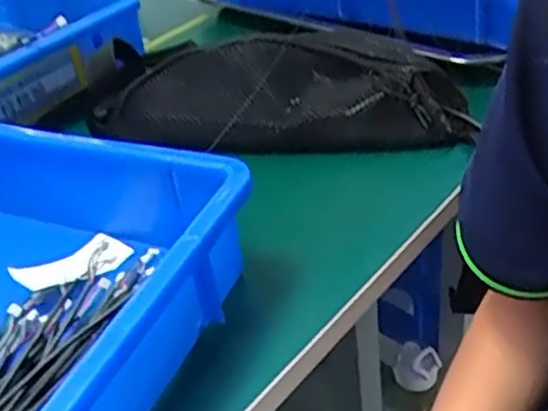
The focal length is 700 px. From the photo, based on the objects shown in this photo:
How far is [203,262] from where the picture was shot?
366mm

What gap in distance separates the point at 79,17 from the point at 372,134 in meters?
0.295

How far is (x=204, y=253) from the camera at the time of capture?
36.4cm

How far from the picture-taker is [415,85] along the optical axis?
52.6 centimetres

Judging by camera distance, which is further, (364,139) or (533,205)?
(364,139)

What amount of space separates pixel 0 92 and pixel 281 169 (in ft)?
0.860

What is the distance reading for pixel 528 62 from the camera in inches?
12.64

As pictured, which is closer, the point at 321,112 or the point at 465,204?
the point at 465,204

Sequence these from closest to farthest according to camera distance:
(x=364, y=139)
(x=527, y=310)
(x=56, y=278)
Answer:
1. (x=527, y=310)
2. (x=56, y=278)
3. (x=364, y=139)

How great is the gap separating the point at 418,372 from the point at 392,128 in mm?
549

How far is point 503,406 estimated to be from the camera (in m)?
0.411

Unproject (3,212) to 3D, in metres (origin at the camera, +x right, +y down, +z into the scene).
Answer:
(-0.200, 0.005, 0.527)

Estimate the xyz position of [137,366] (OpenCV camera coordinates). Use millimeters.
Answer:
(-64, 75, 332)

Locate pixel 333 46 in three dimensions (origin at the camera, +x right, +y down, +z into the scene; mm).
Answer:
(49, -129, 572)

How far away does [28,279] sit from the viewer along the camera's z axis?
0.460 meters

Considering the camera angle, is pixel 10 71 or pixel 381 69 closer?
pixel 381 69

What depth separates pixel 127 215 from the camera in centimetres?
47.7

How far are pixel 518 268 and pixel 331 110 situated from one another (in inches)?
8.15

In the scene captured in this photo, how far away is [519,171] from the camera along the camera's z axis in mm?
356

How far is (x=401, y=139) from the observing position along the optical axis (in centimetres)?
52.5

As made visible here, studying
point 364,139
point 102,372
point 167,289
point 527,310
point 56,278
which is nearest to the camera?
point 102,372

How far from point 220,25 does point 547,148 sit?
52.4 centimetres
